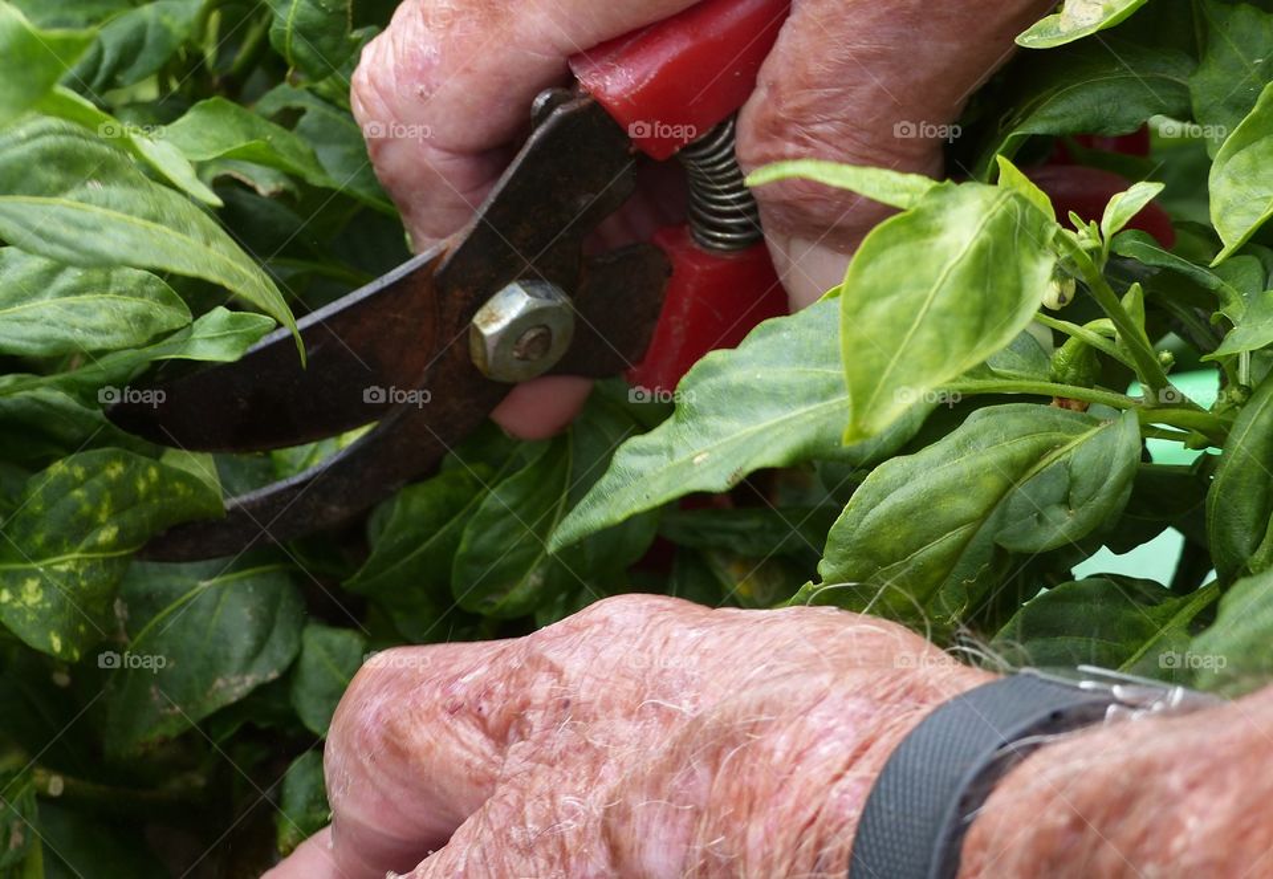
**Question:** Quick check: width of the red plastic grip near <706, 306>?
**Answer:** 0.021 metres

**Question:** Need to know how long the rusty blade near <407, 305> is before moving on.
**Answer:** 0.083 metres

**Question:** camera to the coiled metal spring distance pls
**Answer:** 0.350 metres

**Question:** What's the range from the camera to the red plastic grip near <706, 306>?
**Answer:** 0.360 metres

